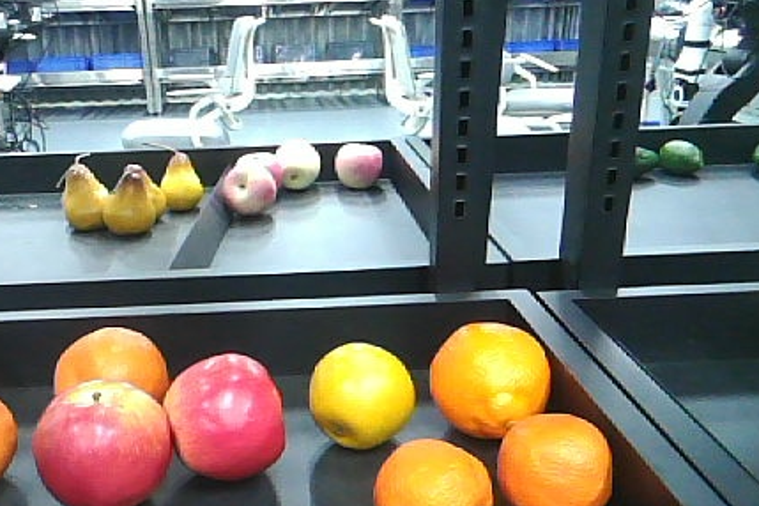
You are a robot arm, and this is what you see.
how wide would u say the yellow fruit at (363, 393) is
0.082 meters
